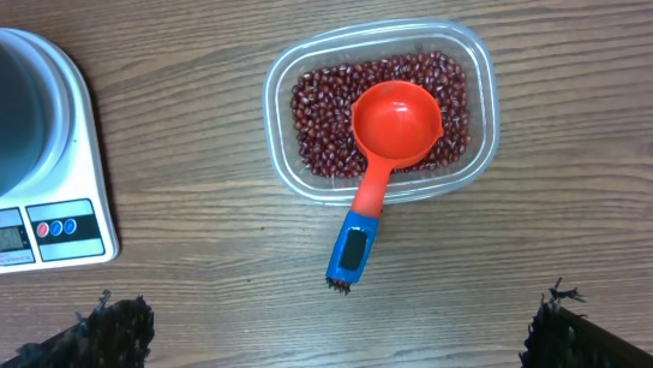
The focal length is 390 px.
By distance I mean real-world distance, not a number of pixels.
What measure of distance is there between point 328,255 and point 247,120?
0.141 meters

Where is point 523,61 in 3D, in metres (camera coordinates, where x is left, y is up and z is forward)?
(-0.164, 0.101, 0.313)

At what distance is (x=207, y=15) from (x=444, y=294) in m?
0.327

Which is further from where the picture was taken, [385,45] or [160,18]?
[160,18]

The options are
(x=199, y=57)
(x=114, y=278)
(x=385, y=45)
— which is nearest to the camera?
(x=385, y=45)

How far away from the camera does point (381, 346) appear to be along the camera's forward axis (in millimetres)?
353

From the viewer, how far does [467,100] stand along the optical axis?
287 mm

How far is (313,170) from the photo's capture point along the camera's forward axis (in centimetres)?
31.3

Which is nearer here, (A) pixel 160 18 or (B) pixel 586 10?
(B) pixel 586 10

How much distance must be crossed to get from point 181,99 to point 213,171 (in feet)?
0.236

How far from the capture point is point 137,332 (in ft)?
0.300

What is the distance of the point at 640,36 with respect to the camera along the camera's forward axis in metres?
0.298

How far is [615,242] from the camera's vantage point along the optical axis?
314mm

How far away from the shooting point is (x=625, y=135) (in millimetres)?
305

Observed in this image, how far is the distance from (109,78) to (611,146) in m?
0.448

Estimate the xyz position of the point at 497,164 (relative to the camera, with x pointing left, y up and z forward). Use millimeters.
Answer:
(-145, 17, 324)

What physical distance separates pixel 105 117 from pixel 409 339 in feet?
1.151

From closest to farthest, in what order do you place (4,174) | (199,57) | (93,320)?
(93,320)
(4,174)
(199,57)

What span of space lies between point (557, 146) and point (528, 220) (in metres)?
0.067

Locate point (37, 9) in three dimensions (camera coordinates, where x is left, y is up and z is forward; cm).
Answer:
(27.4, 16.6, 37.8)

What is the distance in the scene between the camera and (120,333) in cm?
8.4

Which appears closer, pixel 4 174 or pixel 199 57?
pixel 4 174

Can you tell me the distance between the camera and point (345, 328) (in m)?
0.357
